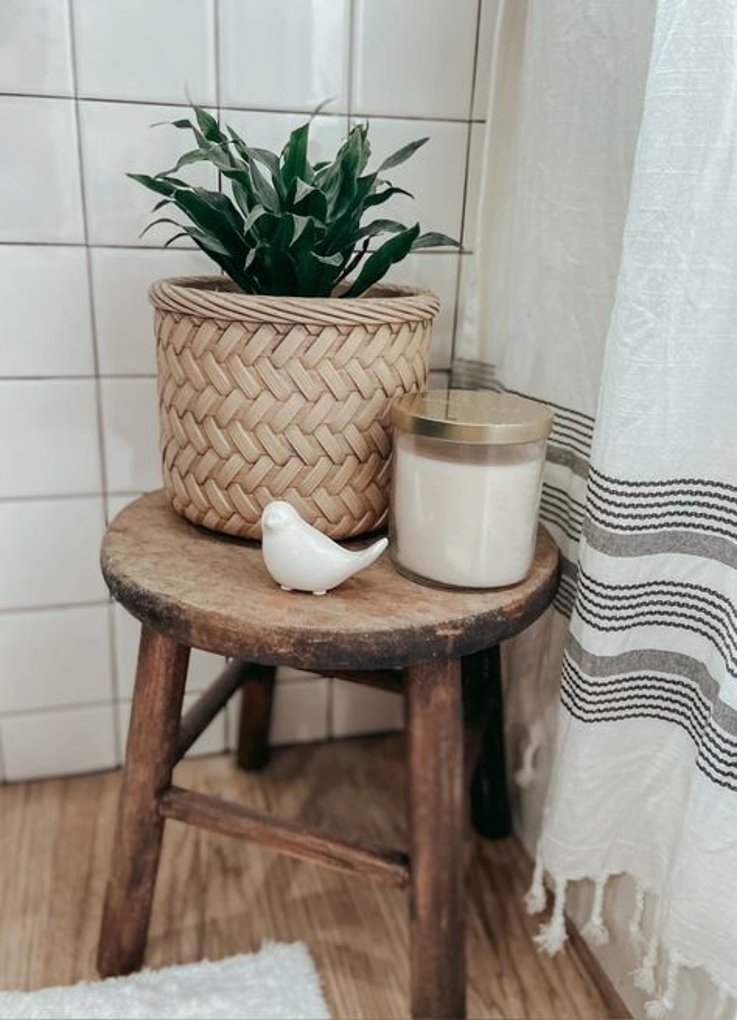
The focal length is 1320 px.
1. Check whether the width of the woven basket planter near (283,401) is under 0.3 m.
Yep.
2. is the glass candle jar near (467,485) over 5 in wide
Nope.
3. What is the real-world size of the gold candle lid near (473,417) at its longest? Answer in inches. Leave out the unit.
3.9
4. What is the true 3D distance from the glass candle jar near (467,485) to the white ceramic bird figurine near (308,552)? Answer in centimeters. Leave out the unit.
10.5
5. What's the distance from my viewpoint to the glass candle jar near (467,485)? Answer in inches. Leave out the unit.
31.6
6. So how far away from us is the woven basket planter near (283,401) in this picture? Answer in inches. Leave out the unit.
32.8
